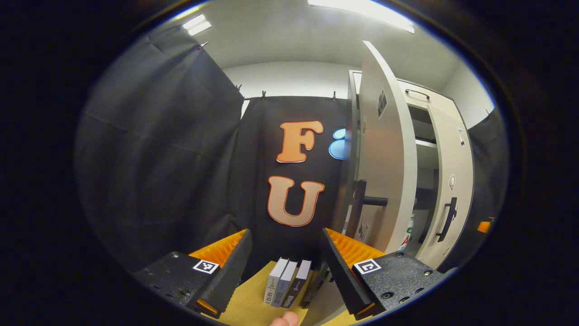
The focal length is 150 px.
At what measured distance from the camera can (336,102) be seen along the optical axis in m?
0.923

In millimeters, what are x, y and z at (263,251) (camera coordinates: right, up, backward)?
(-161, -633, -777)

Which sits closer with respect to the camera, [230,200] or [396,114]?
[396,114]

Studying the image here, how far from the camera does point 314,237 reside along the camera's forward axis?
2.477 ft

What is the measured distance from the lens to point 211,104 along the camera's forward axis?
0.645 metres

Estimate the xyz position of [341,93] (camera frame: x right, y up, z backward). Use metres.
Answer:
(0.411, 0.625, -0.933)

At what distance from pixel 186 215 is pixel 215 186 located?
255 millimetres

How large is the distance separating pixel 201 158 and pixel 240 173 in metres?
0.279

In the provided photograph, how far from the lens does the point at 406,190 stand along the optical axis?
94 millimetres

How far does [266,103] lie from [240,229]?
1051 millimetres

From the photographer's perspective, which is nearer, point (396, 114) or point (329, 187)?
point (396, 114)

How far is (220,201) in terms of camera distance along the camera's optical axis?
2.397 feet

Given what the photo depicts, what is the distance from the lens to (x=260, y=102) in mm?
1074

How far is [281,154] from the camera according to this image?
2.959 feet

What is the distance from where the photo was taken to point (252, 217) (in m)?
0.828

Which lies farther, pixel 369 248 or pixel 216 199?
pixel 216 199

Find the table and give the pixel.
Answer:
(246, 301)

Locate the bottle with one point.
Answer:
(407, 235)

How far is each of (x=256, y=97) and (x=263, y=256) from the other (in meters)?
1.415
